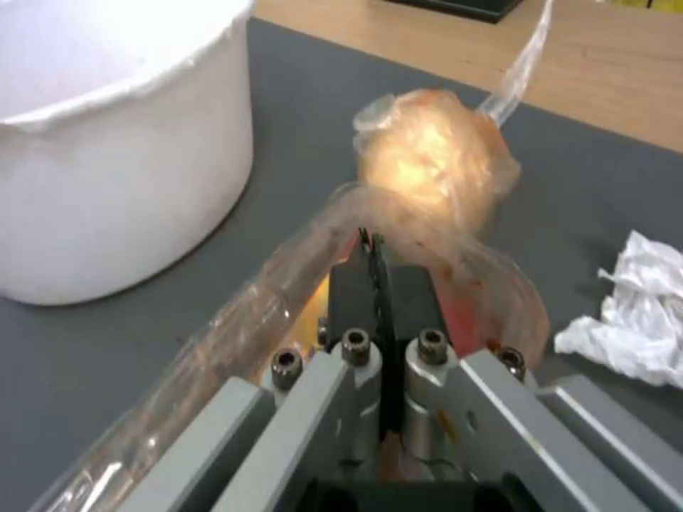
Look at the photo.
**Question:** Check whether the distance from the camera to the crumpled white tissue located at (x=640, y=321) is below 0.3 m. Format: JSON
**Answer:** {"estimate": true}

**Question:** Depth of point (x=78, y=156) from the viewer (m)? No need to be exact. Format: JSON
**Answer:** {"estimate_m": 0.15}

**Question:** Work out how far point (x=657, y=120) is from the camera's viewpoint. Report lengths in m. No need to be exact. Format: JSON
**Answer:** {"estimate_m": 0.28}

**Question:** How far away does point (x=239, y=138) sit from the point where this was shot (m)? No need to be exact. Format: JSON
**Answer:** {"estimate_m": 0.23}

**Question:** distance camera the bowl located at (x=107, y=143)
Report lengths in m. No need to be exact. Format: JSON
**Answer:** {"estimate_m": 0.16}

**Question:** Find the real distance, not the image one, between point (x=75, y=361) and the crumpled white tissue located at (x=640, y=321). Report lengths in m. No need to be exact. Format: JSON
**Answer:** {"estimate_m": 0.28}

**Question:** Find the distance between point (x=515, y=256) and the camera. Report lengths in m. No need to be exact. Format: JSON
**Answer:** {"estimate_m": 0.20}

